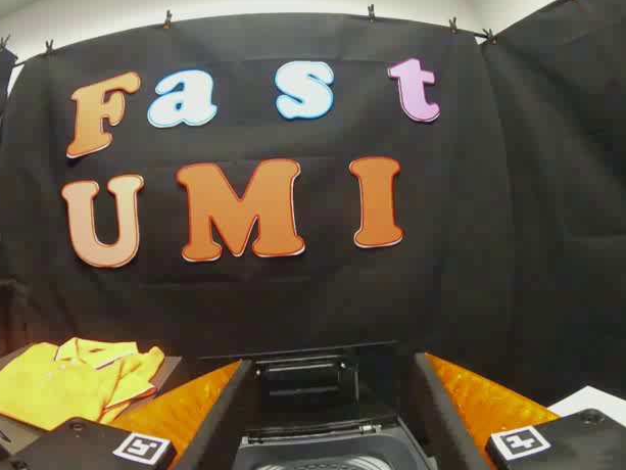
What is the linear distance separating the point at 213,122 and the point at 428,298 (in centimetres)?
96.0

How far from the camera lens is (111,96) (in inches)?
35.37

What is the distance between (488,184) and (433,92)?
0.44 meters

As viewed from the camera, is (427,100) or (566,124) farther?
(427,100)

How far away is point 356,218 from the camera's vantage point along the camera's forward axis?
39.60 inches

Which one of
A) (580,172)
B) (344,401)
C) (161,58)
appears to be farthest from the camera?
(161,58)

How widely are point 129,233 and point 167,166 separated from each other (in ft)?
0.89

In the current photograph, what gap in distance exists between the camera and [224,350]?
959 mm

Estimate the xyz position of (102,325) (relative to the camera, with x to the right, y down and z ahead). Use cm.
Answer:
(-72.1, 35.9, 91.0)

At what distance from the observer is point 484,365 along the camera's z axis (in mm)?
1056

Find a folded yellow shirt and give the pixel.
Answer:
[66,380]

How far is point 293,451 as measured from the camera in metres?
0.56

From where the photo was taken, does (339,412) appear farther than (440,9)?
No

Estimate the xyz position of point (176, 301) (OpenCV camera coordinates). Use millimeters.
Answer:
(-427, 240, 944)

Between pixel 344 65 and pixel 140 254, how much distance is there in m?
0.99

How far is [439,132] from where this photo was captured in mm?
1039

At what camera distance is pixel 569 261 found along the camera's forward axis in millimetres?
813

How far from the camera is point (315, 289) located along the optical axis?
3.254ft
